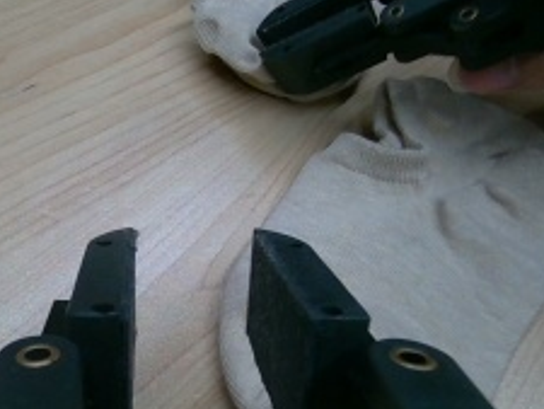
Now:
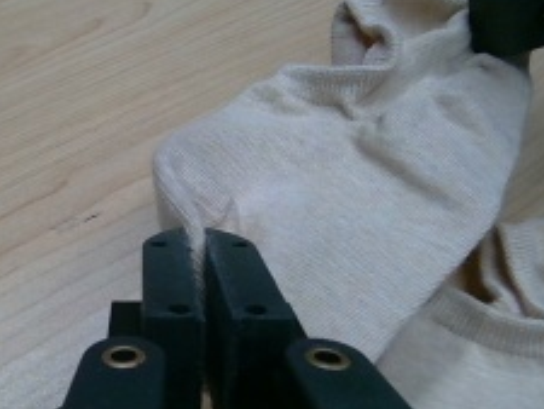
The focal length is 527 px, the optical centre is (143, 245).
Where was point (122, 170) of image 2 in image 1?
[56, 48]
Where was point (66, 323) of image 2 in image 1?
[10, 171]
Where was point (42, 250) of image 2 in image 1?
out of view
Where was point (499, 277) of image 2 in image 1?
[387, 122]
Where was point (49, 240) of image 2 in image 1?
out of view
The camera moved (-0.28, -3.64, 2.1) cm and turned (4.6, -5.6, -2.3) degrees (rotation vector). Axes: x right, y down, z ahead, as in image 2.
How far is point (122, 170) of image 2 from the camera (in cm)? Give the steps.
In image 1: (56, 48)
Lens distortion: small
Corrected for the turn = (56, 48) rotated by (-4.6, 5.6, 2.3) degrees = (117, 95)
Disparity in y = 95 − 170 = -75 px
Pixels from centre = 95 − 245 = -150 px
Depth = (focal length × move down − pixels from centre × move ahead) / disparity = (527 × (-3.64) − (-150) × 2.1) / (-75) = (-1918.28 − (-315)) / (-75) = -1603.28 / (-75) = 21.4 cm
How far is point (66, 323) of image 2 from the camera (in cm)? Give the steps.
In image 1: (10, 171)
Lens distortion: small
Corrected for the turn = (10, 171) rotated by (-4.6, 5.6, 2.3) degrees = (67, 211)
Disparity in y = 211 − 323 = -112 px
Pixels from centre = 211 − 245 = -34 px
Depth = (focal length × move down − pixels from centre × move ahead) / disparity = (527 × (-3.64) − (-34) × 2.1) / (-112) = (-1918.28 − (-71.4)) / (-112) = -1846.88 / (-112) = 16.5 cm
